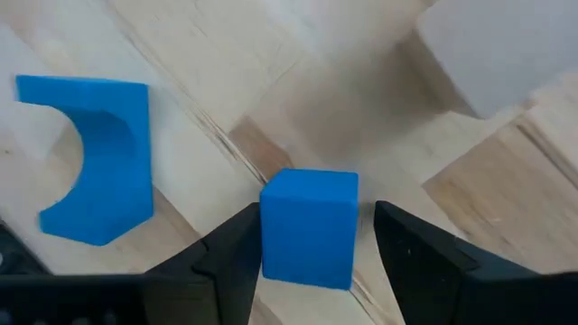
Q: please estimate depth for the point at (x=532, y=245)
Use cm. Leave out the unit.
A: 10.3
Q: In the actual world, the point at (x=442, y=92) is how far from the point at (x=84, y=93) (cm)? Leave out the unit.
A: 11.8
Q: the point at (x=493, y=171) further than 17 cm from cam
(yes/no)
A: No
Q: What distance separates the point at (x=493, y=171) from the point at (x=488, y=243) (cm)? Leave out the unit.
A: 2.7
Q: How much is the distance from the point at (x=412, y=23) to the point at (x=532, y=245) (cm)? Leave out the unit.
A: 8.8
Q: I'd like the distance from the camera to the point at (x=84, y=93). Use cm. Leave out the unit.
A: 9.9
